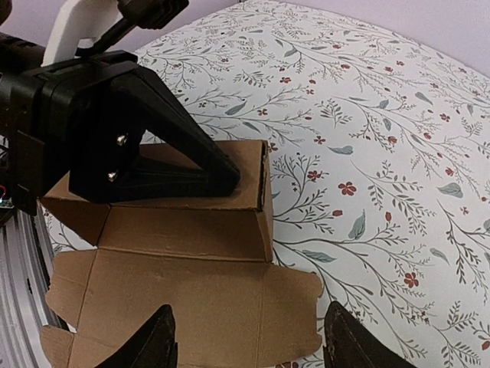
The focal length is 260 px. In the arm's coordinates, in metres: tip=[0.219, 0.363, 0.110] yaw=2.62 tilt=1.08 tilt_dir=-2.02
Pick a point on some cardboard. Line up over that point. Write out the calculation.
Cardboard: at (193, 254)
Going straight down, the gripper lands at: (268, 332)
Gap right in the picture ≈ -0.061 m
Gap up in the picture ≈ 0.066 m
Picture right, in the arm's axes = (cos(yaw), sin(yaw)) = (cos(2.62), sin(2.62)) = (-0.867, 0.498)
Picture up, in the arm's axes = (-sin(yaw), cos(yaw)) = (-0.498, -0.867)
Move = gap right × picture right + gap up × picture up = -0.061 × (-0.867, 0.498) + 0.066 × (-0.498, -0.867) = (0.020, -0.088) m
Goal = tip + move = (0.219, 0.363) + (0.020, -0.088) = (0.239, 0.275) m
Length of the move = √(0.020² + (-0.088)²) = 0.090 m
Lined up to begin with (within 0.02 m)? 0.090 ≥ 0.02, so no
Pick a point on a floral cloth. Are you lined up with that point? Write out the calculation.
Floral cloth: at (373, 120)
Going straight down, the gripper lands at: (268, 332)
Gap right in the picture ≈ 0.143 m
Gap up in the picture ≈ 0.216 m
Picture right, in the arm's axes = (cos(yaw), sin(yaw)) = (cos(2.62), sin(2.62)) = (-0.867, 0.498)
Picture up, in the arm's axes = (-sin(yaw), cos(yaw)) = (-0.498, -0.867)
Move = gap right × picture right + gap up × picture up = 0.143 × (-0.867, 0.498) + 0.216 × (-0.498, -0.867) = (-0.232, -0.116) m
Goal = tip + move = (0.219, 0.363) + (-0.232, -0.116) = (-0.013, 0.247) m
Length of the move = √((-0.232)² + (-0.116)²) = 0.259 m
Lined up (within 0.02 m)? 0.259 ≥ 0.02, so no
